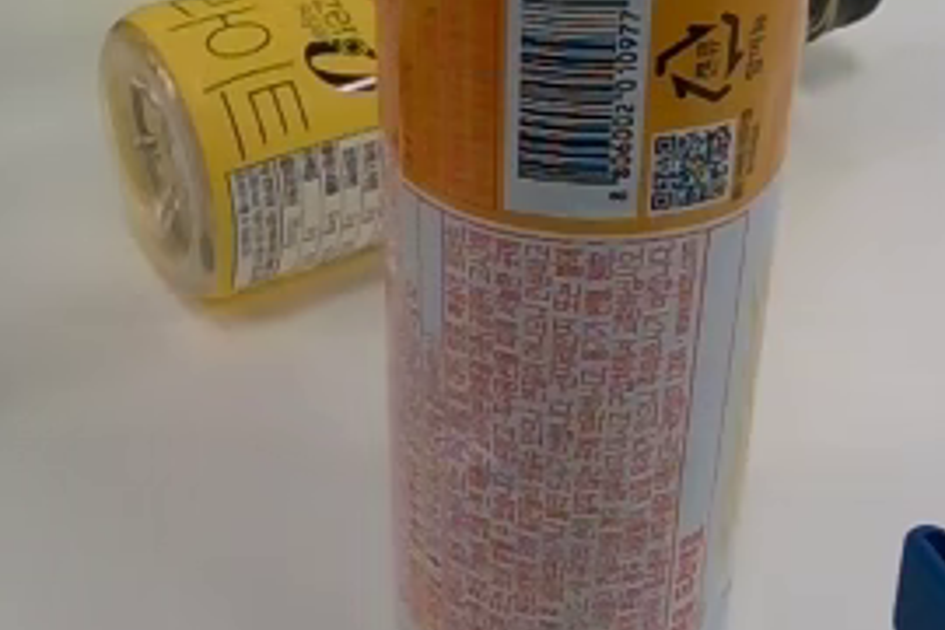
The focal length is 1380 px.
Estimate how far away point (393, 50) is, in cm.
16.2
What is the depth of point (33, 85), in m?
0.402
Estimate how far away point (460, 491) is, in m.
0.185
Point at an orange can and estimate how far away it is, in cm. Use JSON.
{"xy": [593, 15], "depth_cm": 14.3}
